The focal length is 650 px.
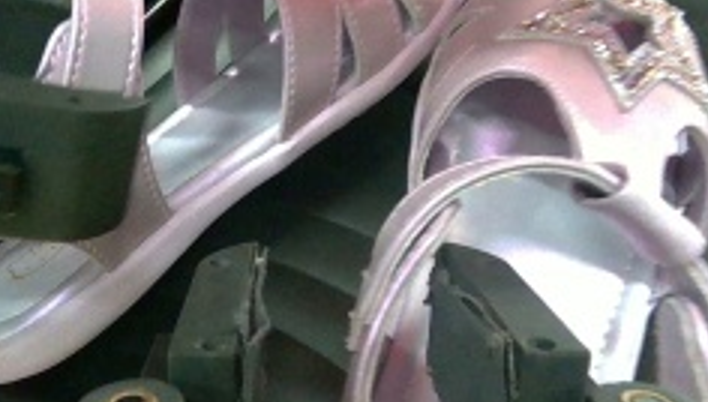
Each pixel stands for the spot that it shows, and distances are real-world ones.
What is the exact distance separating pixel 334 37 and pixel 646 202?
0.281 ft

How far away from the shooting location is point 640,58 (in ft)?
0.437

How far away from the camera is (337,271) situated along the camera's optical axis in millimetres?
178

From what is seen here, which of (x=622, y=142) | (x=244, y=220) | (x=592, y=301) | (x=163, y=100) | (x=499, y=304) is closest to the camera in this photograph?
(x=499, y=304)

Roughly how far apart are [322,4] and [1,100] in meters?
0.097

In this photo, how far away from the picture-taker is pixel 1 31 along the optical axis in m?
0.128

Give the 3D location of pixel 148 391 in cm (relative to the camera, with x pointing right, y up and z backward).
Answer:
(-2.2, -2.1, -6.8)

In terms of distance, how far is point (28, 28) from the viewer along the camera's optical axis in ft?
0.424

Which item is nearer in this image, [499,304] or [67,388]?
[499,304]

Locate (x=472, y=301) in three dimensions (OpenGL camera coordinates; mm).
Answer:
(16, -14, -90)

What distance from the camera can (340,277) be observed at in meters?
0.177

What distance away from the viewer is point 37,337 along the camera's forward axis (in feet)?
0.464

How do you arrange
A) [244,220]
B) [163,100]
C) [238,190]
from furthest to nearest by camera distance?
[163,100]
[244,220]
[238,190]

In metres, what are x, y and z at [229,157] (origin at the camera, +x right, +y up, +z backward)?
(-0.033, 0.011, -0.169)

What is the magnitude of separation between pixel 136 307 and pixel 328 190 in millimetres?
66

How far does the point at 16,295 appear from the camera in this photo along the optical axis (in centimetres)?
14.8

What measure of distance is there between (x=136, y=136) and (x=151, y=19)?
0.167m

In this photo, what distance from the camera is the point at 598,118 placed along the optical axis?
0.389ft

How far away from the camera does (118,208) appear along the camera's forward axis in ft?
0.342

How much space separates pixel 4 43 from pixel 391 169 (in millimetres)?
110

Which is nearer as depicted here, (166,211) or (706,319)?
(706,319)

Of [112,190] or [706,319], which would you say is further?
[706,319]

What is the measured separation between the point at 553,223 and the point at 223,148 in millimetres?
85
